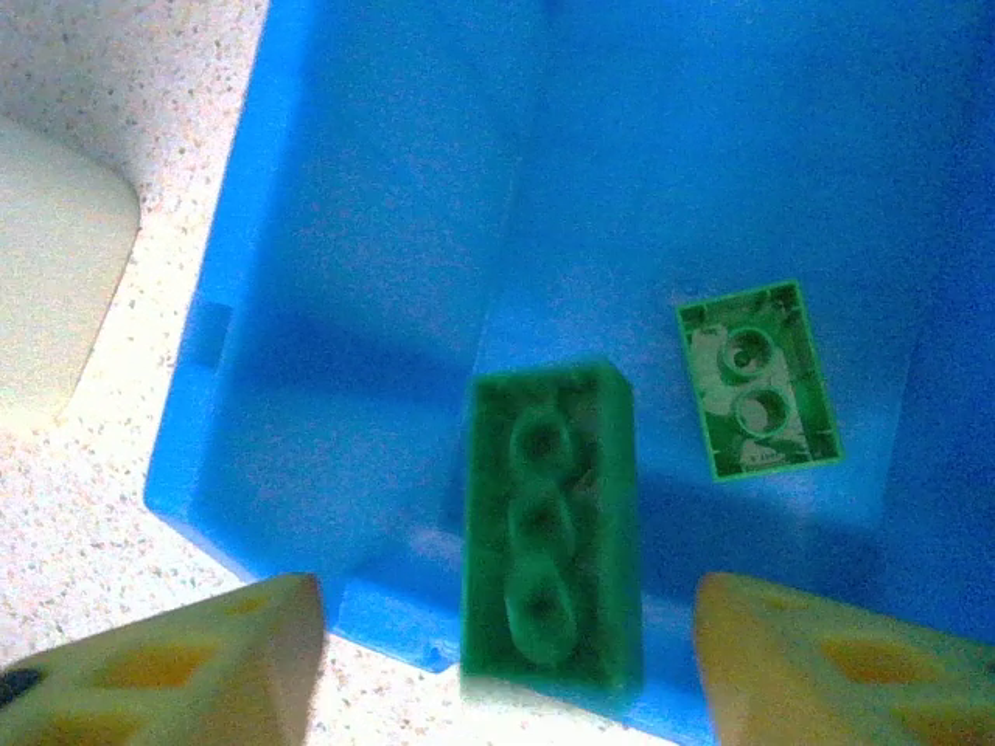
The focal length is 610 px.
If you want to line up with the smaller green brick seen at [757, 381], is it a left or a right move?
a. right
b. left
a. right
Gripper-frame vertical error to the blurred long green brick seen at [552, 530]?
up: 0.6 cm
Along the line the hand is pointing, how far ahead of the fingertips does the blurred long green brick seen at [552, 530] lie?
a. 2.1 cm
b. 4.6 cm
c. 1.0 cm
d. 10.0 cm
c. 1.0 cm
